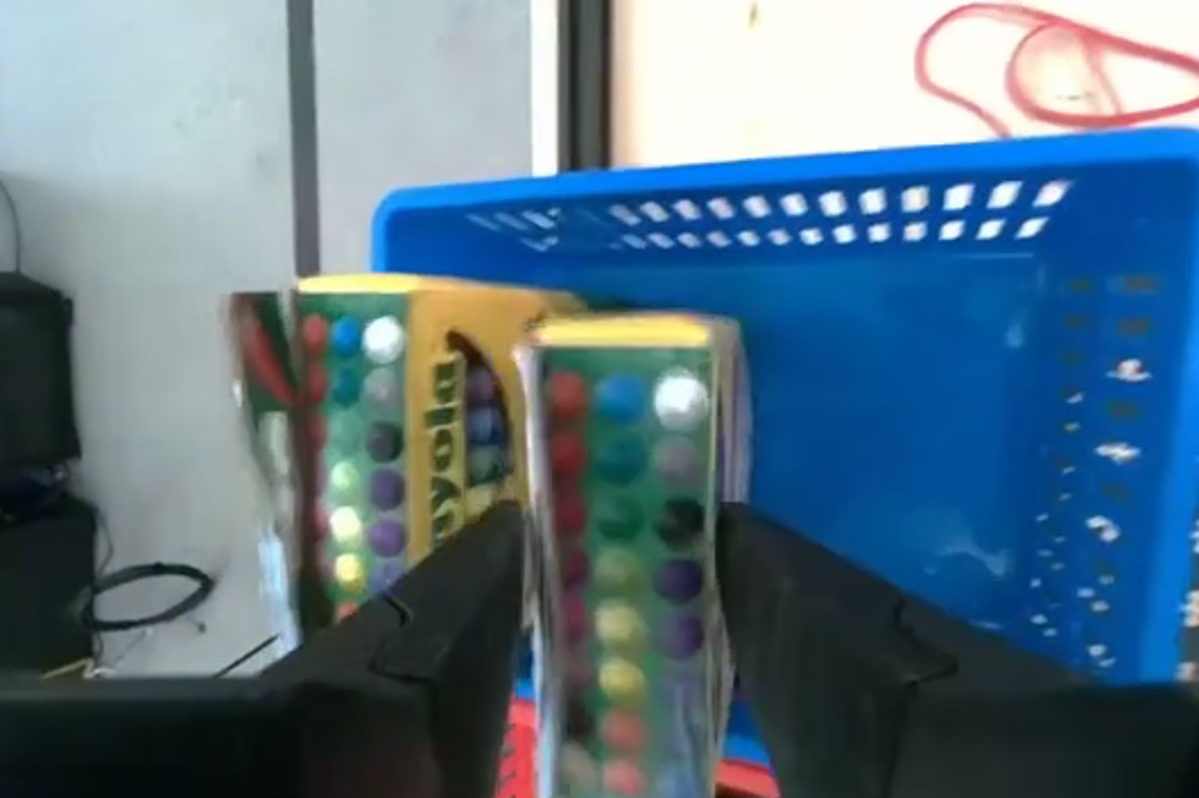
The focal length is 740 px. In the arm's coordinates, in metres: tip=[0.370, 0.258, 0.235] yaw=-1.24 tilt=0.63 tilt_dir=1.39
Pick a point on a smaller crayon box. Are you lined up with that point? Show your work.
Smaller crayon box: pixel (634, 385)
Going straight down, the gripper lands at: (625, 541)
Offset right in the picture ≈ 0.005 m
Offset up in the picture ≈ 0.024 m
Picture right, in the arm's axes = (cos(yaw), sin(yaw)) = (cos(-1.24), sin(-1.24)) = (0.325, -0.946)
Picture up, in the arm's axes = (-sin(yaw), cos(yaw)) = (0.946, 0.325)
Move = offset right · picture right + offset up · picture up = 0.005 · (0.325, -0.946) + 0.024 · (0.946, 0.325) = (0.024, 0.003) m
Target = tip + move = (0.370, 0.258) + (0.024, 0.003) = (0.394, 0.261) m
Length of the move = √(0.024² + 0.003²) = 0.024 m
Lined up (within 0.02 m)? 0.024 ≥ 0.02, so no
